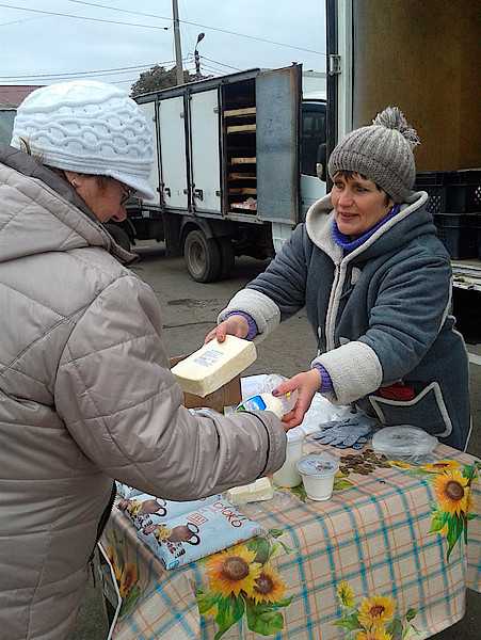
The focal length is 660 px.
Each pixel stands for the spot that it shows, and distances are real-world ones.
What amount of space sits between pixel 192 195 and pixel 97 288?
7809 mm

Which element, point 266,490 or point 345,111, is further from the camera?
point 345,111

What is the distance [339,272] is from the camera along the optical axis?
2037 mm

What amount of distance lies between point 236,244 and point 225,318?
22.6 ft

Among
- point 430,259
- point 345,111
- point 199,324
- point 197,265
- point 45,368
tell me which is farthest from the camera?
point 197,265

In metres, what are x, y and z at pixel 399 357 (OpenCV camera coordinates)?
(0.43, 0.10, 1.76)

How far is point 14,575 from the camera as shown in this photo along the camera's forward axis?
1242 mm

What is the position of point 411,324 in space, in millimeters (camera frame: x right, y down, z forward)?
(468, 13, 1799)

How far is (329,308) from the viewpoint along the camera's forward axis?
2.09 meters

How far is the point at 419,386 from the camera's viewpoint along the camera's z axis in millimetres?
1976

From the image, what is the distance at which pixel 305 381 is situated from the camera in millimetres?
1737

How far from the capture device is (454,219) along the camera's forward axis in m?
3.92

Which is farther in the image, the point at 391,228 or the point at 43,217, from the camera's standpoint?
the point at 391,228

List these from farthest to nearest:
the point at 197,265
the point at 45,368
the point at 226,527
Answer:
the point at 197,265 → the point at 226,527 → the point at 45,368

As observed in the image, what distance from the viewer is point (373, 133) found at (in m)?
1.91

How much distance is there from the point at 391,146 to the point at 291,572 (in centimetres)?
119

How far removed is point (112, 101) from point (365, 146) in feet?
2.89

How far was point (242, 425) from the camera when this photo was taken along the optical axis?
139cm

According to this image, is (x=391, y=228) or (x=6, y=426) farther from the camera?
(x=391, y=228)

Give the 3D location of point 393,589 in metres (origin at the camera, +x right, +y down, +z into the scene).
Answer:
(0.39, 0.69, 1.67)

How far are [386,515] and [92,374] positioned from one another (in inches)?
36.5

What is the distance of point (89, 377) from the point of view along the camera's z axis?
1.11 m

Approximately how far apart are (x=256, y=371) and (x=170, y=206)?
468 cm
